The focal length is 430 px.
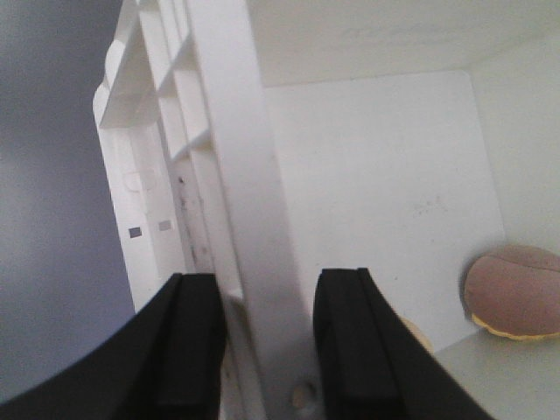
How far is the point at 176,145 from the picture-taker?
0.15 metres

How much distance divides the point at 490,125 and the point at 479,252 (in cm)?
13.1

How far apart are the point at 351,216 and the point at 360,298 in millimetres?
292

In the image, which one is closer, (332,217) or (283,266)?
(283,266)

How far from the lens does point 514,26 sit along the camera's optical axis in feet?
1.15

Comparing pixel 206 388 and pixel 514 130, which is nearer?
pixel 206 388

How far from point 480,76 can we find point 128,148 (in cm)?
35.2

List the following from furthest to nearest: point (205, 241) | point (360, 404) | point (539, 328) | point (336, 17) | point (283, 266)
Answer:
point (539, 328), point (336, 17), point (205, 241), point (283, 266), point (360, 404)

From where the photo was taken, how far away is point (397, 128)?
0.41 m

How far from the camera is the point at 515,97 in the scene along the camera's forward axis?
1.383ft

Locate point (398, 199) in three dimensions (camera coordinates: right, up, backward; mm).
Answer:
(119, -9, -402)

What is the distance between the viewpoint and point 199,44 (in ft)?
0.31

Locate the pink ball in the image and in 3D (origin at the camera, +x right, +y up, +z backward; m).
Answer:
[517, 286], at (0.215, -0.083, -0.378)

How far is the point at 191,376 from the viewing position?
7.6 cm

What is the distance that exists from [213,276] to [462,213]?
1.264 ft

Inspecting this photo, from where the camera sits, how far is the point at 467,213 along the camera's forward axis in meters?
0.44

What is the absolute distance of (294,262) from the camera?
0.09m

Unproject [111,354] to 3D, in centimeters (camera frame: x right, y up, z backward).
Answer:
(-2.8, -2.9, -7.7)
